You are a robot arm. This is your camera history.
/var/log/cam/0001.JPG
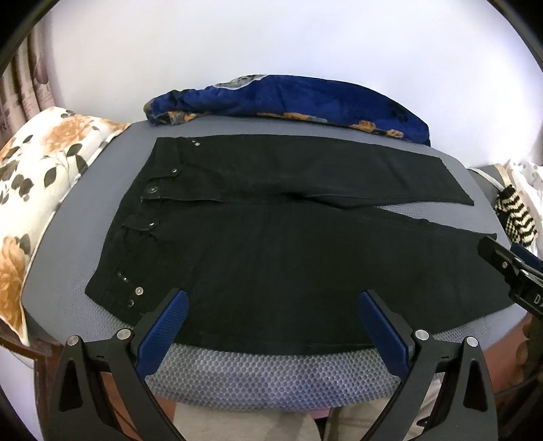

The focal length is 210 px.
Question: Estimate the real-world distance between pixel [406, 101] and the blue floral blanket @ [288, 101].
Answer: 40.3 cm

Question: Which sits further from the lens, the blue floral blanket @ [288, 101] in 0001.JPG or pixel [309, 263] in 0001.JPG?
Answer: the blue floral blanket @ [288, 101] in 0001.JPG

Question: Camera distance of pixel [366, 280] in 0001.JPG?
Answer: 23.2 cm

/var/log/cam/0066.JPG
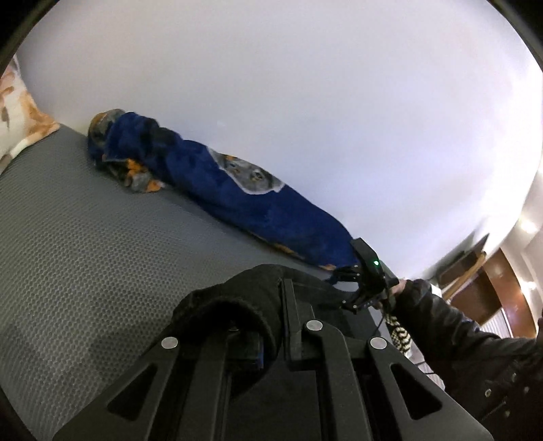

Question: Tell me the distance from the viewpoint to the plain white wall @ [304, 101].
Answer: 34.3 cm

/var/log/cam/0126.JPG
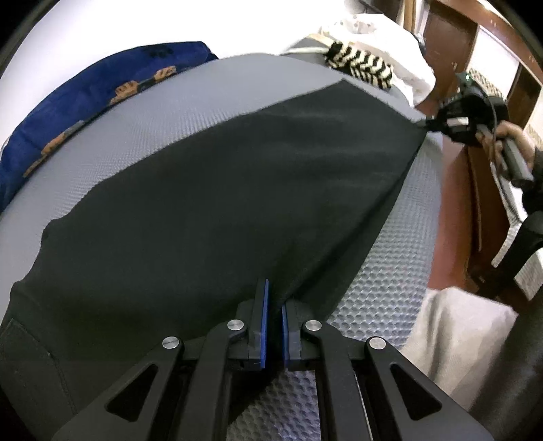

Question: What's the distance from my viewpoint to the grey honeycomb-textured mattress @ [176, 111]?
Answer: 25.1 cm

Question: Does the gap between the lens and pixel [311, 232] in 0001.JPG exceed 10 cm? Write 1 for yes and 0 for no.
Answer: 1

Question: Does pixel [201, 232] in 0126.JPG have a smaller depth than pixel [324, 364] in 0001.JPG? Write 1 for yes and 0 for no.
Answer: 1

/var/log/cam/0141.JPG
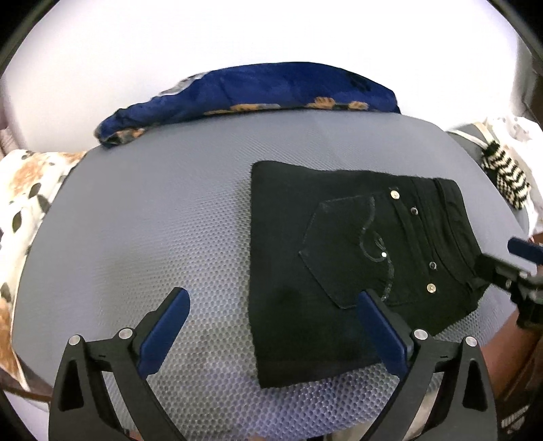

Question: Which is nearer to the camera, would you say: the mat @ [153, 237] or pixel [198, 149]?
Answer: the mat @ [153, 237]

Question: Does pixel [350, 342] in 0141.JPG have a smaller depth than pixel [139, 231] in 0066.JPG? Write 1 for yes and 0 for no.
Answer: 1

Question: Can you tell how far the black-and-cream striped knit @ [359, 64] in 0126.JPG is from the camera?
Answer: 51.6 cm

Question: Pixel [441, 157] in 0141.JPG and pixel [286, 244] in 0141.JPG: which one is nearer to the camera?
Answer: pixel [286, 244] in 0141.JPG

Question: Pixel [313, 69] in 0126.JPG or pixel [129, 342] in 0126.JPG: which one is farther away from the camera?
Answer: pixel [313, 69] in 0126.JPG

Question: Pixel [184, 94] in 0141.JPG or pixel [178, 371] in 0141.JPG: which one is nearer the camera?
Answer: pixel [178, 371] in 0141.JPG

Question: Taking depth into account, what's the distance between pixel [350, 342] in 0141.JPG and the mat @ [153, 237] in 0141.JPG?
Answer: 24.2 cm

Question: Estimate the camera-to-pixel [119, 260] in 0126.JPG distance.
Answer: 12.2 cm

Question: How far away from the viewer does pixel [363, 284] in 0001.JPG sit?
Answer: 22.8 cm

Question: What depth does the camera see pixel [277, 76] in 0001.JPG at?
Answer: 41.2 cm

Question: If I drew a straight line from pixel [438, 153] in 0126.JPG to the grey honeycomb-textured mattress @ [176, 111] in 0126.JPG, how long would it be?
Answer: 42.9 cm

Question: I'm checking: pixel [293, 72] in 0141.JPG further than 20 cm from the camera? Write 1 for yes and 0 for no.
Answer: 1

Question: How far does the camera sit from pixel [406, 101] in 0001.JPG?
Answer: 47.1 cm

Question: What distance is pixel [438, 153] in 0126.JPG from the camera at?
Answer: 25.3 cm

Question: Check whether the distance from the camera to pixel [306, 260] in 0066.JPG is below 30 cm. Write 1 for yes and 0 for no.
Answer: 0

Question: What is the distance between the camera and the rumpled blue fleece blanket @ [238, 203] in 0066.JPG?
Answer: 33.2 cm

